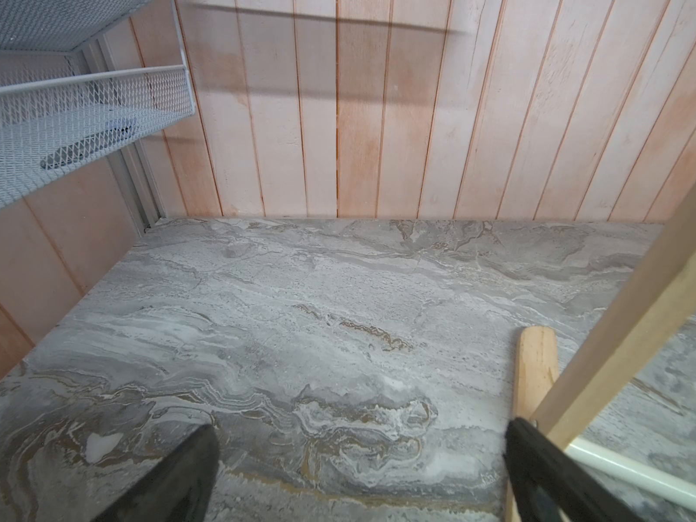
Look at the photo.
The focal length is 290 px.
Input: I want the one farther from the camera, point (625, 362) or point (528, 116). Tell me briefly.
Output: Point (528, 116) is the more distant one.
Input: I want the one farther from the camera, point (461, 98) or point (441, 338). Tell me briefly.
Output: Point (461, 98) is the more distant one.
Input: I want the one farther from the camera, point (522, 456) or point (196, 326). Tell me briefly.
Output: Point (196, 326) is the more distant one.
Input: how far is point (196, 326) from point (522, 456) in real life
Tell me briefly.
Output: Close to 27.2 cm.
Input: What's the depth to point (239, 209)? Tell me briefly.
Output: Estimated at 43.2 cm.
